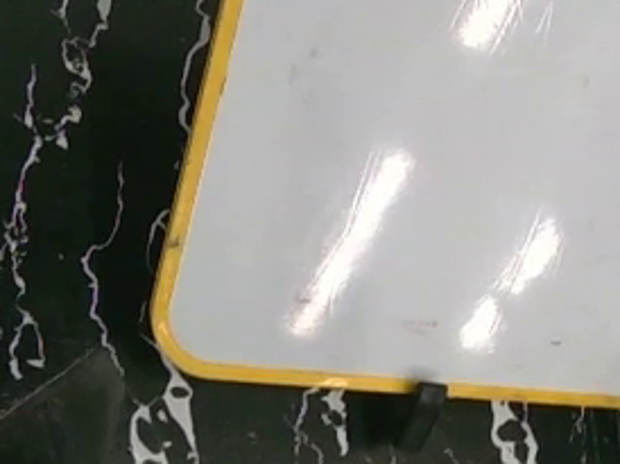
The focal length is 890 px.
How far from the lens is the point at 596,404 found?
1.280 feet

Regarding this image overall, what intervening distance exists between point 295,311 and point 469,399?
0.116 meters

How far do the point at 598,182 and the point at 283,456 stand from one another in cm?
16.7

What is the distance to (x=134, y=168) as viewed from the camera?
350mm

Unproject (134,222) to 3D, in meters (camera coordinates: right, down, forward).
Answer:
(-0.066, -0.003, 0.344)

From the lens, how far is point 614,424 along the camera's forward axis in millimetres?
428

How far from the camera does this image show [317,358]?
0.330 meters

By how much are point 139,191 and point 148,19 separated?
75mm

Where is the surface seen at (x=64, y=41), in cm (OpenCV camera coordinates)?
(-9.5, -7.4, 35.1)

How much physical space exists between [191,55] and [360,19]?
4.13 inches

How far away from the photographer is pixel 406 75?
307 millimetres

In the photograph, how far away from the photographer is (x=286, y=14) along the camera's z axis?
0.286 meters

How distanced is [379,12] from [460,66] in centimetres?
3.8

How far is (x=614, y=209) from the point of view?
0.359m

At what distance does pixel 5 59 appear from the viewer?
0.339 metres

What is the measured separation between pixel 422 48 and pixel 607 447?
23.3cm

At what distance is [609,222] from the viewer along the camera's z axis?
0.361 meters

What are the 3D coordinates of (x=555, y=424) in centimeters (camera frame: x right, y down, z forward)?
(11.7, 9.2, 41.2)
